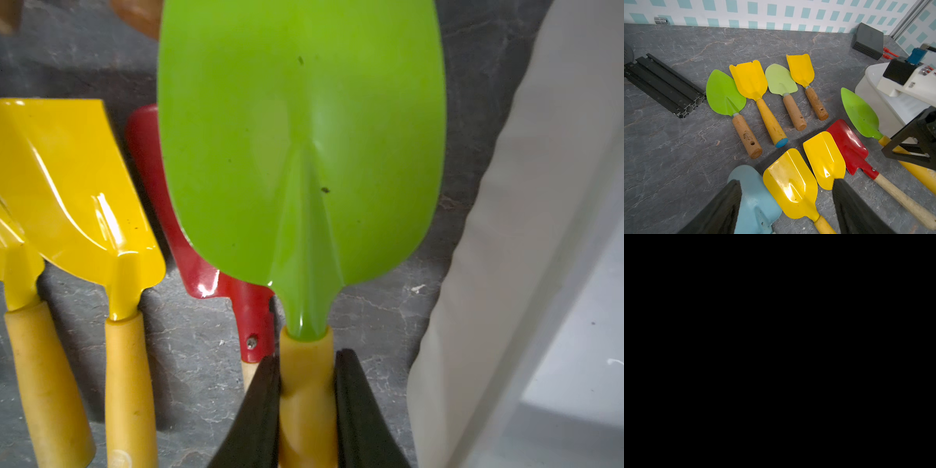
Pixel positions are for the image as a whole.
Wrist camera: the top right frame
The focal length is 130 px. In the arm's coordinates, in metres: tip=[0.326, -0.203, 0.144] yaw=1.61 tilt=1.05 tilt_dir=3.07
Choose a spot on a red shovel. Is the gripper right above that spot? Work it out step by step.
Red shovel: at (849, 141)
Going straight down, the gripper lands at: (769, 195)
Gap right in the picture ~ 0.162 m
Gap up in the picture ~ 0.094 m
Picture right, in the arm's axes = (cos(yaw), sin(yaw)) = (cos(1.61), sin(1.61)) = (-0.039, 0.999)
Picture up, in the arm's axes = (-sin(yaw), cos(yaw)) = (-0.999, -0.039)
Move = gap right * picture right + gap up * picture up = 0.162 * (-0.039, 0.999) + 0.094 * (-0.999, -0.039) = (-0.100, 0.158) m
New position = tip + move = (0.326, -0.203) + (-0.100, 0.158) = (0.226, -0.045) m
Length of the move = sqrt((-0.100)**2 + 0.158**2) = 0.187 m
Lined up (within 0.02 m)? 0.187 >= 0.02, so no
